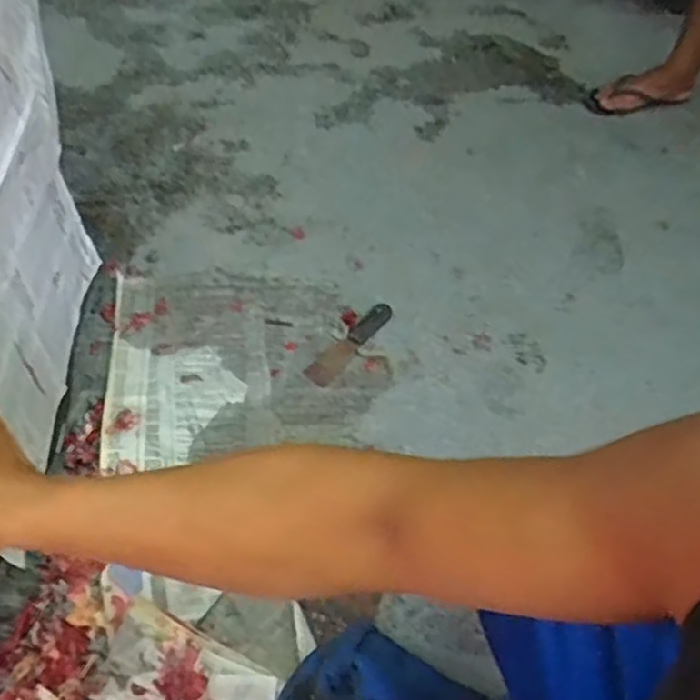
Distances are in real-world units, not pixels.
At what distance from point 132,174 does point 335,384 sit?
70.5cm

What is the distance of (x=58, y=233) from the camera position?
105.0cm

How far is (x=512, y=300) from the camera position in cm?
126.0

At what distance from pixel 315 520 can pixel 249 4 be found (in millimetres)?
1995

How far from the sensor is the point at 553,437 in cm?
104.1

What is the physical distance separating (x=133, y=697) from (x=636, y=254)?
1154mm

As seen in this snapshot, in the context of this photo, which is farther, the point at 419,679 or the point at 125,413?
the point at 125,413

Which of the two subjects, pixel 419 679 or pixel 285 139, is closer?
pixel 419 679

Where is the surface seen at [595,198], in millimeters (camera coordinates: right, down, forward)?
(521, -322, 1483)

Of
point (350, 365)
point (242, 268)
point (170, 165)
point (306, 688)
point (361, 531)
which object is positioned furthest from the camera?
point (170, 165)

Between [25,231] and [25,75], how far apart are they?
0.210 metres

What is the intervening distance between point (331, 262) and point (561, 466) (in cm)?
100.8

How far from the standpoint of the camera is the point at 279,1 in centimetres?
225.1

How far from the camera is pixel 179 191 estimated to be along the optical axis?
1.448 metres

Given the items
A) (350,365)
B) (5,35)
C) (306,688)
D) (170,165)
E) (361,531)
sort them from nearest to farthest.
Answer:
(361,531) → (306,688) → (5,35) → (350,365) → (170,165)

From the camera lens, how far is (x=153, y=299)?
1231 mm

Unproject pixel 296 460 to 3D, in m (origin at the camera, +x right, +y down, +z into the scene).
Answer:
(-0.031, 0.063, 0.399)

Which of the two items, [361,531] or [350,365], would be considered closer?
[361,531]

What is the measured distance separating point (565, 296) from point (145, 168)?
90.8 centimetres

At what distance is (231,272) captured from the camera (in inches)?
50.30

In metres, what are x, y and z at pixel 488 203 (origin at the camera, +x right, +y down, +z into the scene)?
(0.290, -0.307, 1.456)

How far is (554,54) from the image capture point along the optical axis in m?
2.006

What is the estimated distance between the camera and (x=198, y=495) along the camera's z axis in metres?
0.396
